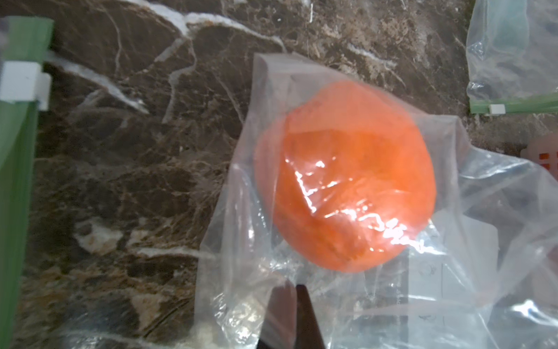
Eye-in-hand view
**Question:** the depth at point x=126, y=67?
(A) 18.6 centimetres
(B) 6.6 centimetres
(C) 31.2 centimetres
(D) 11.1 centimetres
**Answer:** D

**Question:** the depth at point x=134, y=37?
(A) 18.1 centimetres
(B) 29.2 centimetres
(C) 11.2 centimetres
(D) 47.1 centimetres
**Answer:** C

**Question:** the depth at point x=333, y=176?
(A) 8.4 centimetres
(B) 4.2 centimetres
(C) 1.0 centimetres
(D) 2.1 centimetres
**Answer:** A

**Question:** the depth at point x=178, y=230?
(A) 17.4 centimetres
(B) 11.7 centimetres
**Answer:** B

